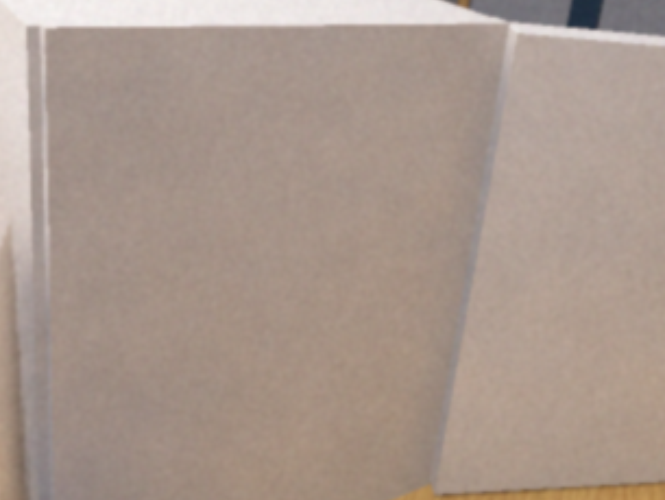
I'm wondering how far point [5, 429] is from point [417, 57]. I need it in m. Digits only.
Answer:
0.206
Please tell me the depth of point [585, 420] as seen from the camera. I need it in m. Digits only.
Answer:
0.385
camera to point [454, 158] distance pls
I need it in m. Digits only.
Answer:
0.318
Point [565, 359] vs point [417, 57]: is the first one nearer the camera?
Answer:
no
